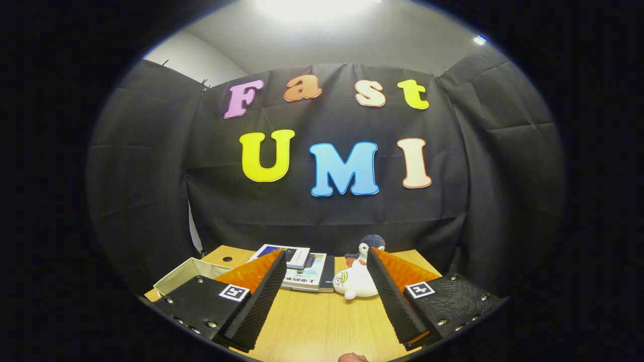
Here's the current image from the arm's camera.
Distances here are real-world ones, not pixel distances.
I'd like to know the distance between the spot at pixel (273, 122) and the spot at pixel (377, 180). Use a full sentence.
Measured in 3D, the distance from the spot at pixel (273, 122) to the spot at pixel (377, 180) is 704 mm.
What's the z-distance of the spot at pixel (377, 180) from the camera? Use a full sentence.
From the viewpoint of this photo, the spot at pixel (377, 180) is 843 mm away.
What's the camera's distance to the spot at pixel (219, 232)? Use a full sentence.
Along the camera's viewing axis, the spot at pixel (219, 232) is 898 mm out.
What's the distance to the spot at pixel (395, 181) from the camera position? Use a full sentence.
Looking through the camera, the spot at pixel (395, 181) is about 829 mm away.
